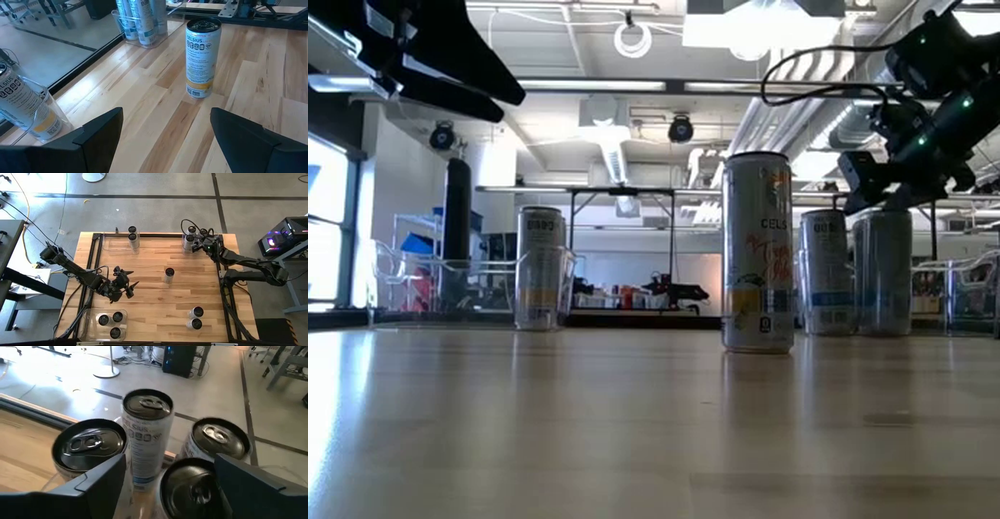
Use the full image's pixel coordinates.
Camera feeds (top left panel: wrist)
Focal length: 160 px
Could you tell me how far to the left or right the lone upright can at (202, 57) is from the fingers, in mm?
Probably 69 millimetres to the right.
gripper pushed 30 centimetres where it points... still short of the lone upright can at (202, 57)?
no
